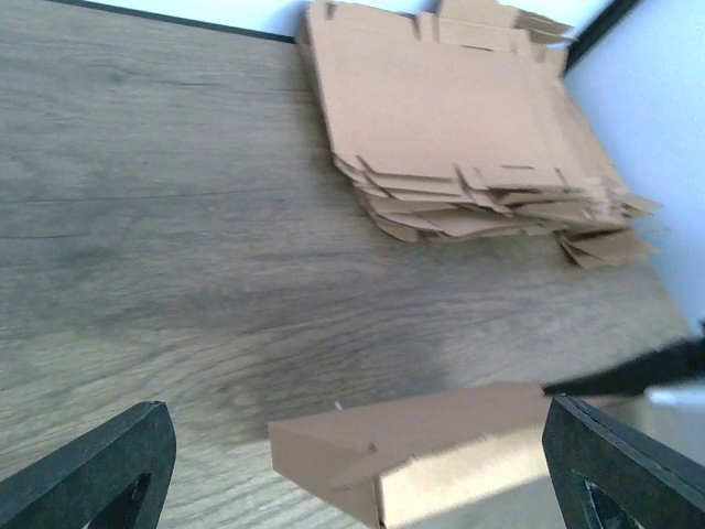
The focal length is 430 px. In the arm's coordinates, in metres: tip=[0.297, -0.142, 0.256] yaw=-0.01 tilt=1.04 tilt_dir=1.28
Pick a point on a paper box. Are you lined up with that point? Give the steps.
Paper box: pixel (398, 463)
Going straight down, the gripper lands at: (200, 493)
Error right in the picture ≈ 0.051 m
Error up in the picture ≈ 0.003 m
Picture right, in the arm's axes = (cos(yaw), sin(yaw)) = (cos(-0.01), sin(-0.01)) = (1.000, -0.010)
Picture up, in the arm's axes = (-sin(yaw), cos(yaw)) = (0.010, 1.000)
Move = error right × picture right + error up × picture up = 0.051 × (1.000, -0.010) + 0.003 × (0.010, 1.000) = (0.051, 0.002) m
New position = tip + move = (0.297, -0.142) + (0.051, 0.002) = (0.348, -0.140) m
Length of the move = √(0.051² + 0.002²) = 0.051 m
Lined up (within 0.02 m)? 0.051 ≥ 0.02, so no
